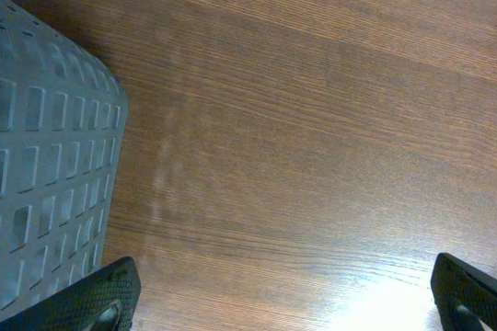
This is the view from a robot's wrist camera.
Determine the lateral and vertical displacement of the end effector required to align it with the grey basket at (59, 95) in the gripper frame.
a: left by 6 inches and down by 1 inch
b: right by 6 inches and down by 1 inch
c: right by 6 inches and up by 1 inch
d: left by 6 inches and up by 1 inch
d
Along the line the hand is pointing, how far ahead of the fingertips does the grey basket lie?
a: 3 inches
b: 5 inches
c: 1 inch
b
